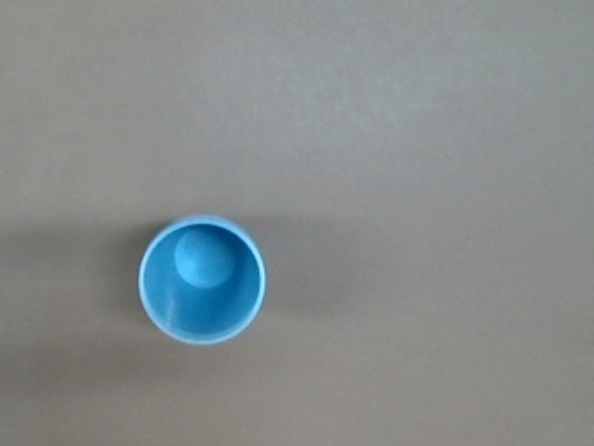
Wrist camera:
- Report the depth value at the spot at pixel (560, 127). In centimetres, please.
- Approximately 50.9 cm.
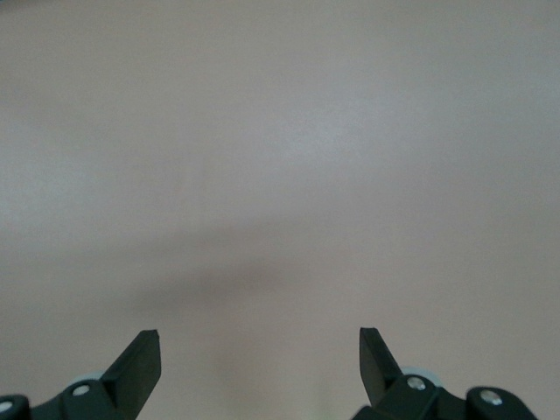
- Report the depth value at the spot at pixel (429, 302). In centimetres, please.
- Approximately 65.7 cm.
